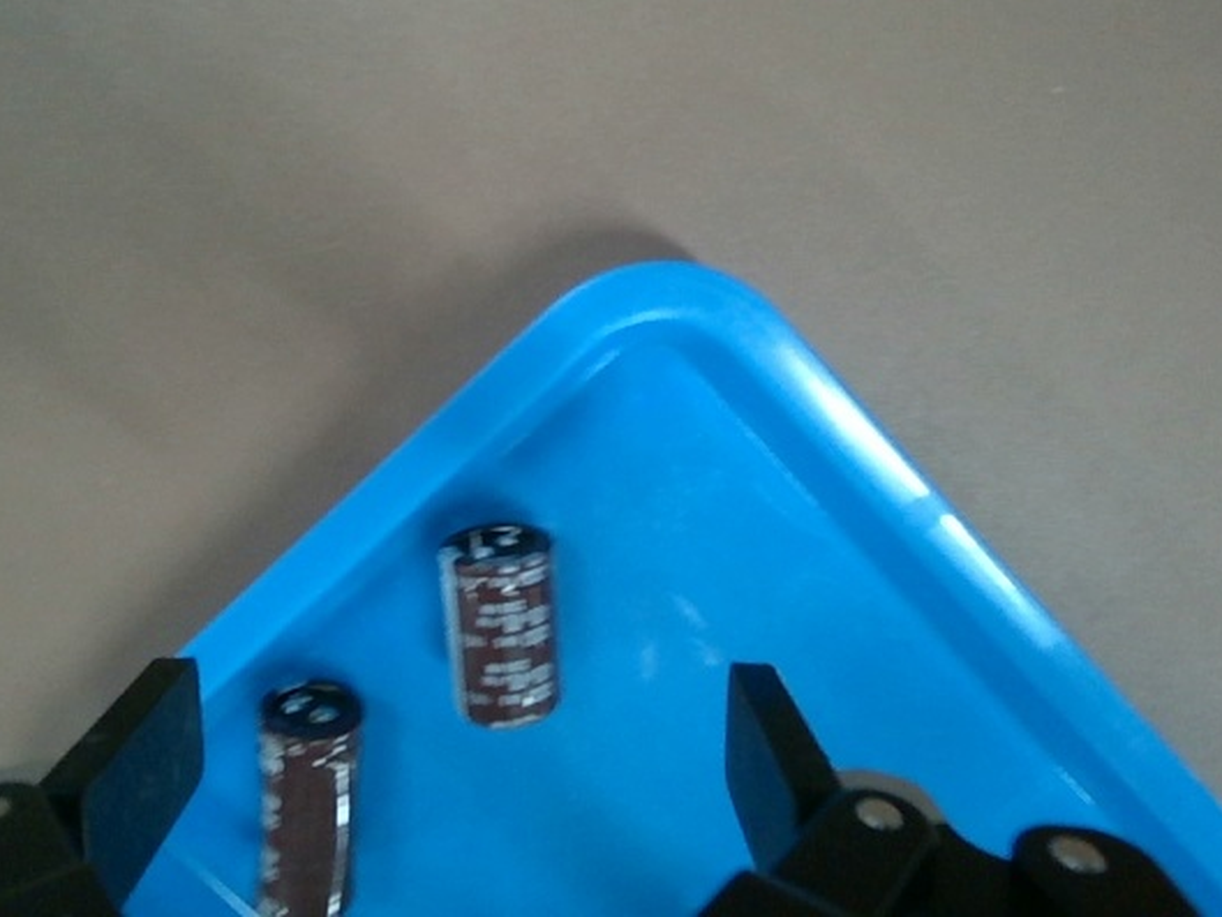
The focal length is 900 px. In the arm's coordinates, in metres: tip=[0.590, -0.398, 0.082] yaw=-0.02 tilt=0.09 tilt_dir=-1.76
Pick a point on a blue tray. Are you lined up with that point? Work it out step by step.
Blue tray: pixel (726, 502)
Going straight down, the gripper lands at: (482, 581)
Error right in the picture ~ 0.066 m
Error up in the picture ~ 0.010 m
Picture right, in the arm's axes = (cos(yaw), sin(yaw)) = (cos(-0.02), sin(-0.02)) = (1.000, -0.020)
Picture up, in the arm's axes = (-sin(yaw), cos(yaw)) = (0.020, 1.000)
Move = error right * picture right + error up * picture up = 0.066 * (1.000, -0.020) + 0.010 * (0.020, 1.000) = (0.066, 0.009) m
Goal = tip + move = (0.590, -0.398) + (0.066, 0.009) = (0.656, -0.389) m
Length of the move = sqrt(0.066**2 + 0.009**2) = 0.067 m
Lined up (within 0.02 m)? 0.067 >= 0.02, so no
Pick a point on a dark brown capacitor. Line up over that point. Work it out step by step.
Dark brown capacitor: pixel (495, 564)
Going straight down, the gripper lands at: (482, 581)
Error right in the picture ~ 0.004 m
Error up in the picture ~ 0.004 m
Picture right, in the arm's axes = (cos(yaw), sin(yaw)) = (cos(-0.02), sin(-0.02)) = (1.000, -0.020)
Picture up, in the arm's axes = (-sin(yaw), cos(yaw)) = (0.020, 1.000)
Move = error right * picture right + error up * picture up = 0.004 * (1.000, -0.020) + 0.004 * (0.020, 1.000) = (0.004, 0.004) m
Goal = tip + move = (0.590, -0.398) + (0.004, 0.004) = (0.594, -0.394) m
Length of the move = sqrt(0.004**2 + 0.004**2) = 0.006 m
Lined up to begin with (within 0.02 m)? 0.006 < 0.02, so yes
